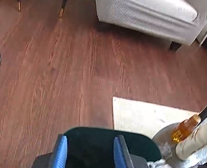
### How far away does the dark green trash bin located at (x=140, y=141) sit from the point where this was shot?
401 mm.

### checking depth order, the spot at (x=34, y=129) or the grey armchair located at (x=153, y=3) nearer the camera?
Closer: the spot at (x=34, y=129)

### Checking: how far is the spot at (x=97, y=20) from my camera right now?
The camera is 1281 mm from the spot at (x=97, y=20).

